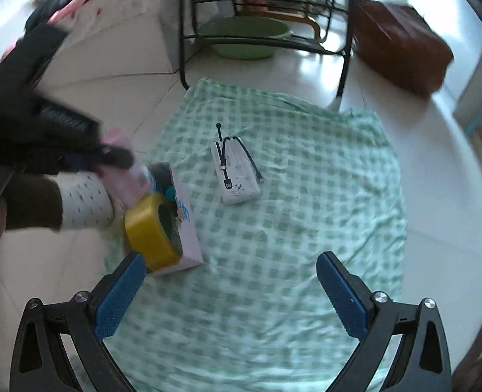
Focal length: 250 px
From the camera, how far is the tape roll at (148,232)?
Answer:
approx. 30.6 cm
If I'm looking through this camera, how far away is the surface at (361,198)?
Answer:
approx. 42.5 cm
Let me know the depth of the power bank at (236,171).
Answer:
approx. 45.6 cm
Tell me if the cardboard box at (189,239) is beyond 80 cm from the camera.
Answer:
no
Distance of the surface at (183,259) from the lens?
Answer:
approx. 32.4 cm
